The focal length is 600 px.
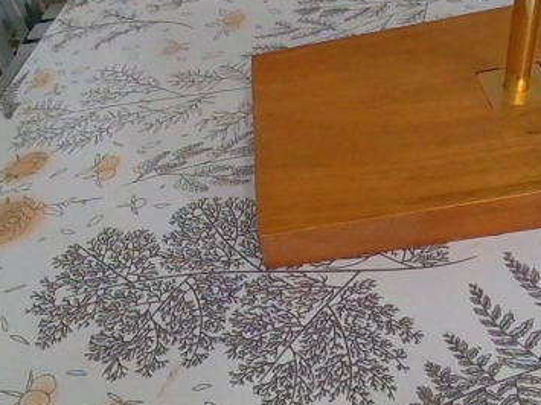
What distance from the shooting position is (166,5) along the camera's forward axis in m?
0.39

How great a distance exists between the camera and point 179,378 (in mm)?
188

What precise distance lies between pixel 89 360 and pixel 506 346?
0.446 ft

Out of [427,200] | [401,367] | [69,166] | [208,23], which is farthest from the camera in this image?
[208,23]

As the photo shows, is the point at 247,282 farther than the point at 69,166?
No

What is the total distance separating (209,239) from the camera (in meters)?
0.23

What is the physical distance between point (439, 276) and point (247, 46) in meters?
0.19

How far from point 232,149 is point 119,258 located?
7.2cm

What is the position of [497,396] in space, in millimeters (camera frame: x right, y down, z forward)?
(64, 55, 163)

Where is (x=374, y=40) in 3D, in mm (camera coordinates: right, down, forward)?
(47, -74, 277)

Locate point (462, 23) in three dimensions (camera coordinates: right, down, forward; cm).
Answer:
(8.6, -8.0, 27.2)

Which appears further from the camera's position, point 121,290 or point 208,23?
point 208,23

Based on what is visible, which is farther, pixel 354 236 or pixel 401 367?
pixel 354 236

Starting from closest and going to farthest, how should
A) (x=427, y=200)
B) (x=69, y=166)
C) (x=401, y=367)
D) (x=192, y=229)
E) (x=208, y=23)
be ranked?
(x=401, y=367)
(x=427, y=200)
(x=192, y=229)
(x=69, y=166)
(x=208, y=23)

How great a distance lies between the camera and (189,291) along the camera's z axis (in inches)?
8.41

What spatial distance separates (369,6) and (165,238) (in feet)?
0.61

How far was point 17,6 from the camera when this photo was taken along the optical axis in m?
0.47

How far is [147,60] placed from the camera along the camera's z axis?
344 millimetres

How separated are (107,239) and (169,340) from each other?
62 mm

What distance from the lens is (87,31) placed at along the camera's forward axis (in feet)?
1.27

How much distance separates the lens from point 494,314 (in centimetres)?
18.3

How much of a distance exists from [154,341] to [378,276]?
0.08 m

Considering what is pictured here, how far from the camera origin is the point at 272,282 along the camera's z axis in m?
0.21
